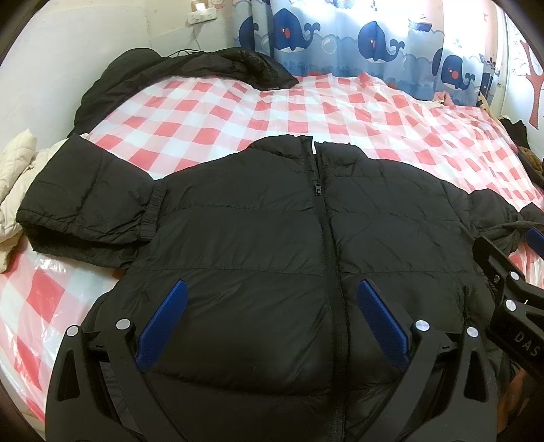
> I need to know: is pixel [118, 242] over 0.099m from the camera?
Yes.
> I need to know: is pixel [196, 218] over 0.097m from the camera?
Yes.
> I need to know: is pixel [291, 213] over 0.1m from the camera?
Yes.
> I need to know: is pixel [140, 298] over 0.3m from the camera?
No.
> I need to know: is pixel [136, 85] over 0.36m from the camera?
Yes.
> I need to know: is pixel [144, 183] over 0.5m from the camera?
No.
